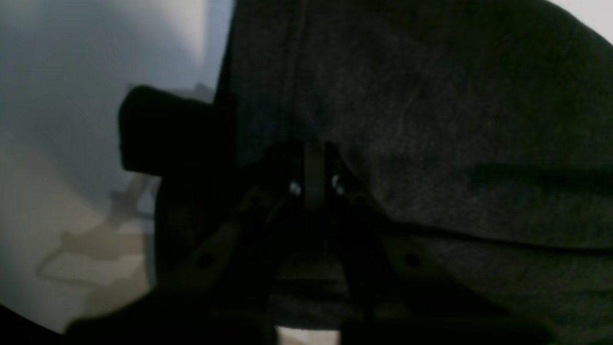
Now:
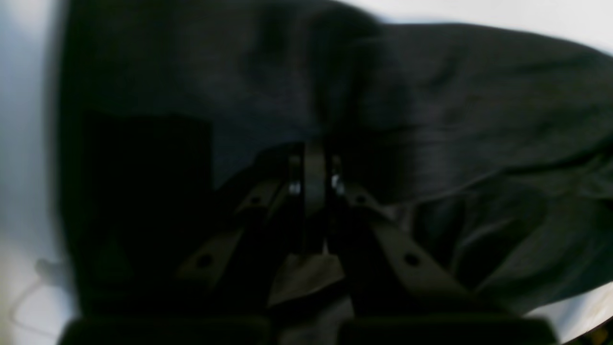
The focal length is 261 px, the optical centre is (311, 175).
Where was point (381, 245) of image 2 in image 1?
on the gripper
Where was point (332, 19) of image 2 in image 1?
out of view
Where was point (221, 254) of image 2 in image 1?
on the gripper
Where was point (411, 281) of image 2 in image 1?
on the gripper
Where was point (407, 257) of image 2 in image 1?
on the gripper
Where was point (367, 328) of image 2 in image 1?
on the gripper
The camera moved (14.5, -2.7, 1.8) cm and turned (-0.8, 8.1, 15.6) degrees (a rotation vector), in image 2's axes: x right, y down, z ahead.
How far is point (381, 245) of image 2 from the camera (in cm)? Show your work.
Same point in image 1: it moves with the camera, so can't triangulate
Depth: about 6.8 cm
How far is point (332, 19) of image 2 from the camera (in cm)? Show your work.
Same point in image 1: out of view, so can't triangulate
Depth: about 10.9 cm
